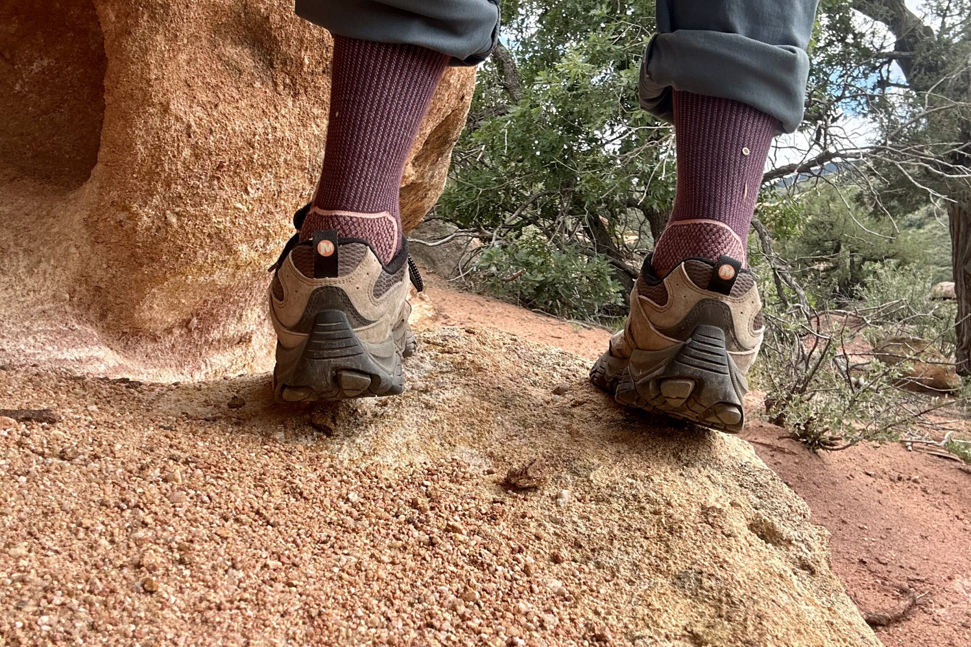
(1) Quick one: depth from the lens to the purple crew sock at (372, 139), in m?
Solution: 0.83 meters
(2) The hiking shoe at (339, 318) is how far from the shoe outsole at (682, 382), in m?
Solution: 0.27 meters
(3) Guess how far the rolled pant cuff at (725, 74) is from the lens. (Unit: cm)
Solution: 83 centimeters
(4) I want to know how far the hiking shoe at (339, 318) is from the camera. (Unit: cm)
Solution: 80 centimeters
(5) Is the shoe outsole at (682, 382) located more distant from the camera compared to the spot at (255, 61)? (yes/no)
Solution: no
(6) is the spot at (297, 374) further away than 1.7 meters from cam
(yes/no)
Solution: no
